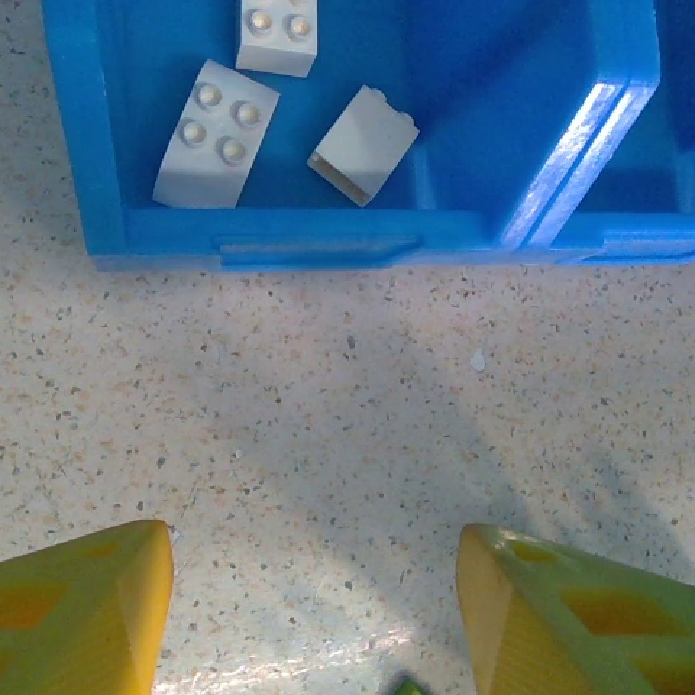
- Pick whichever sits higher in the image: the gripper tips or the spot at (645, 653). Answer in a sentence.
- The gripper tips are higher in the image.
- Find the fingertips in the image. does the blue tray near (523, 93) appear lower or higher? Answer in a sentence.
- In the image, the blue tray near (523, 93) appears higher than the fingertips.
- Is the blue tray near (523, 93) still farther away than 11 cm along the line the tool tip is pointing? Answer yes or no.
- yes
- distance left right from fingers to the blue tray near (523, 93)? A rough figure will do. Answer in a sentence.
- The lateral shift required before the jaws line up with the blue tray near (523, 93) is 7 cm to the right.
